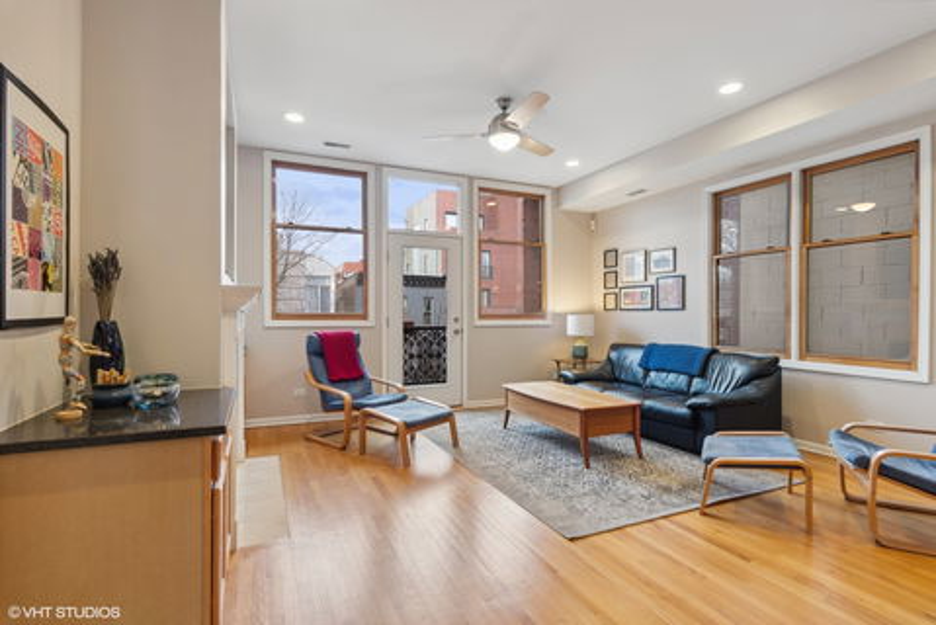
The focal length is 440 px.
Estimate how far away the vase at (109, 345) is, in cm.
192.7
